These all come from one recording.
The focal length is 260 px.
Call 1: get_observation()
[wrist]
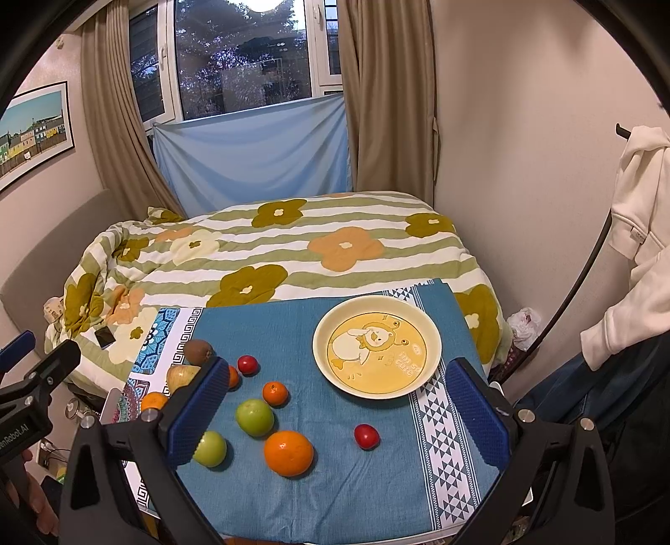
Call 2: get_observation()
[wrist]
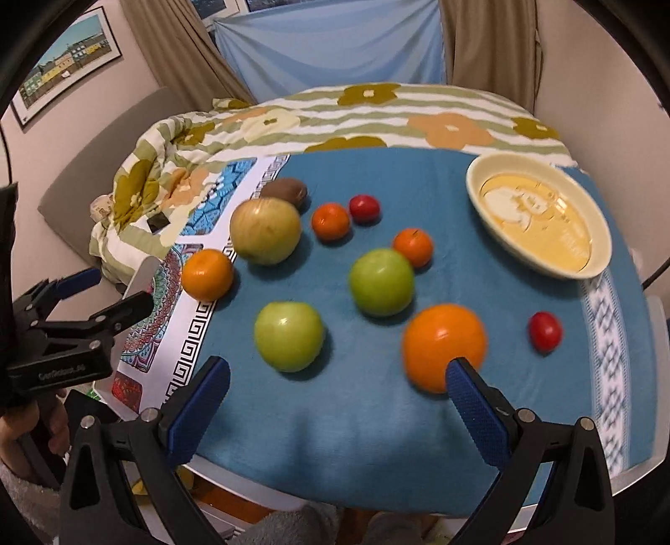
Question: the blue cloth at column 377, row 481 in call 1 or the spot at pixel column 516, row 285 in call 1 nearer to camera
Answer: blue cloth at column 377, row 481 in call 1

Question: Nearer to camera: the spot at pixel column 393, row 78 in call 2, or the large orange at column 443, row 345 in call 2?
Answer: large orange at column 443, row 345 in call 2

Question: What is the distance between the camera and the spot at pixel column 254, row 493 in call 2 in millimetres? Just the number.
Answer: 133

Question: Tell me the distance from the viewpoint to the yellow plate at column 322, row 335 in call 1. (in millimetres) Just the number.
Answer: 396

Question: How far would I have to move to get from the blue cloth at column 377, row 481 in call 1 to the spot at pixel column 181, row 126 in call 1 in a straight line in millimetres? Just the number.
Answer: 1802

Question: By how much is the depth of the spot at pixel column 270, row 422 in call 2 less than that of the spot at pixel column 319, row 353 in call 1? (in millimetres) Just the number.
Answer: 192

